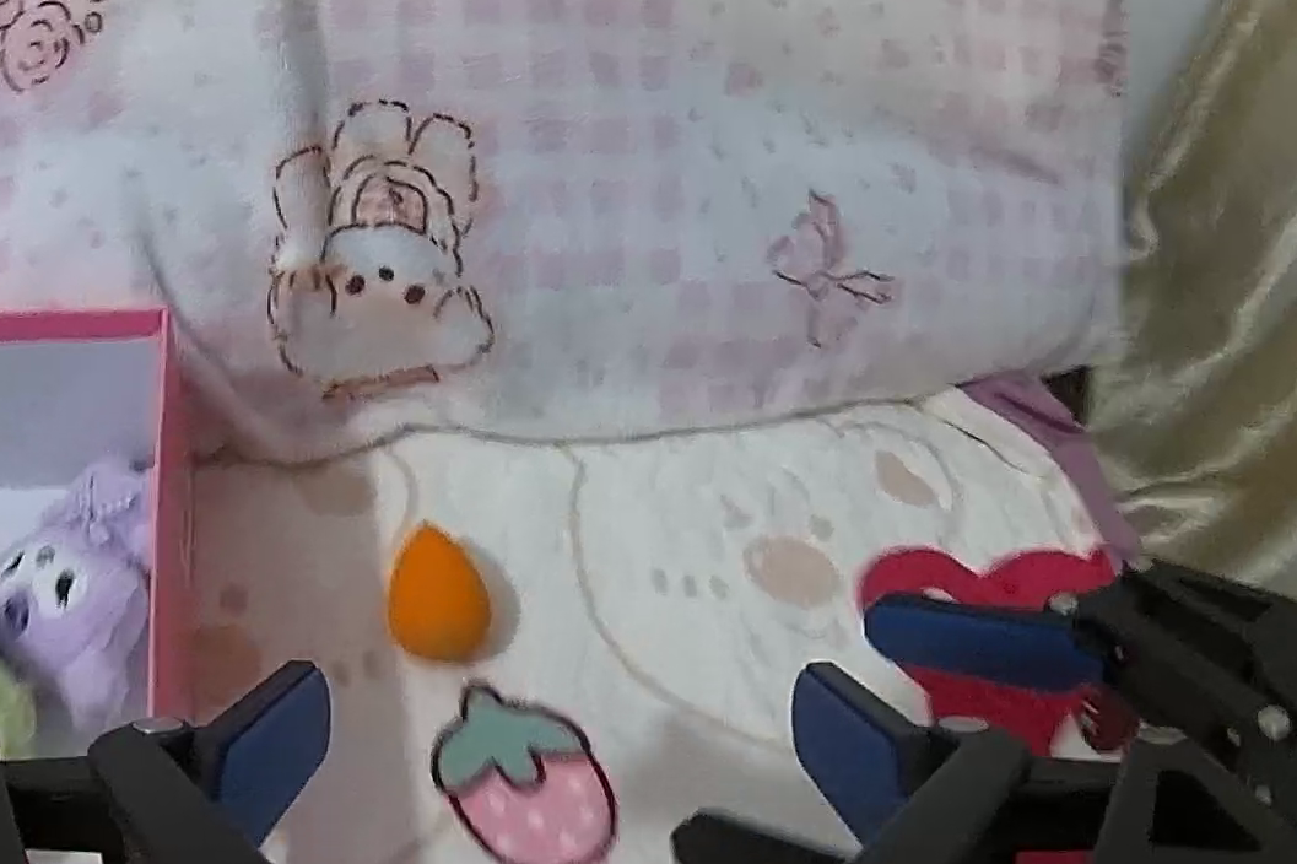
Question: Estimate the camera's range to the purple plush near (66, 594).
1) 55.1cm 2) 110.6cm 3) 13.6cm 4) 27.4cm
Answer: 4

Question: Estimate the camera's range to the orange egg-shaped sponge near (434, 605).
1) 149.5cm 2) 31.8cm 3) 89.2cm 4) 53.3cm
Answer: 2

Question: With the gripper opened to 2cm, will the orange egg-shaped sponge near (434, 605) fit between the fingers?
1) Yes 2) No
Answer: 2

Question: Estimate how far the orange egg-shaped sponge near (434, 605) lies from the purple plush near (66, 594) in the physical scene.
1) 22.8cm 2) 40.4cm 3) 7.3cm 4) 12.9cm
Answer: 4

